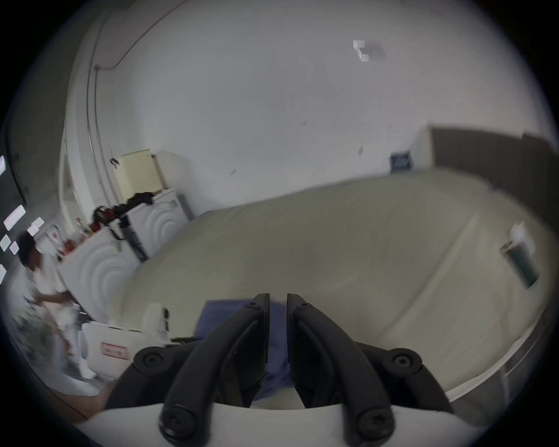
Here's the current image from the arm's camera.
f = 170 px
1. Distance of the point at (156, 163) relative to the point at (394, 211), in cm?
Estimated: 200.1 centimeters.
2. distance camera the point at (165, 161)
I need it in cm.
Depth: 132.7 centimeters.
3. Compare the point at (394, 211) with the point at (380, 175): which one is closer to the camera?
The closer one is the point at (394, 211).
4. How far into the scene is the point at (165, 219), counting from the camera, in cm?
About 116.5 centimeters from the camera.
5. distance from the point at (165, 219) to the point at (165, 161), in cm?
It comes to 63.8 centimeters.
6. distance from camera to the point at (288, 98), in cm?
The camera is 93.4 centimeters from the point at (288, 98).
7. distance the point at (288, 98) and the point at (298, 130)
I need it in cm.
They're about 25.5 centimeters apart.
